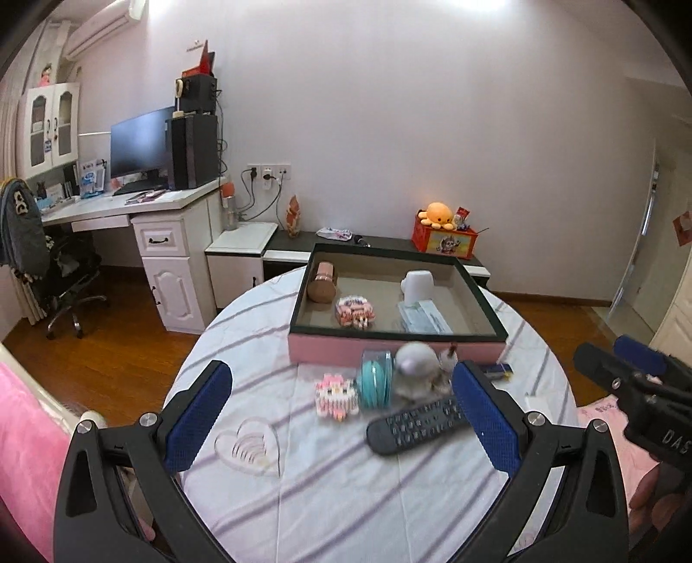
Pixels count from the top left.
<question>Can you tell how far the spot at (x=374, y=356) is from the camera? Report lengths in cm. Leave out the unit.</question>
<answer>27.5</answer>
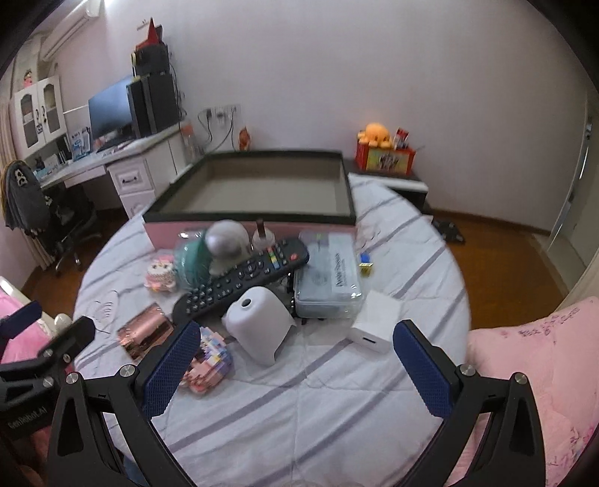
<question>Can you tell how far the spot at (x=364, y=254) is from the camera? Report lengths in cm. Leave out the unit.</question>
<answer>26.4</answer>
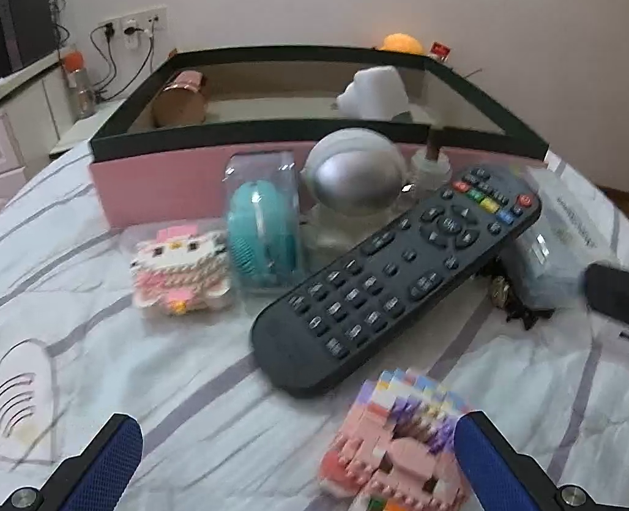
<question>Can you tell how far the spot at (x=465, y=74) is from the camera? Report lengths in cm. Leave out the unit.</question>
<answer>139.7</answer>
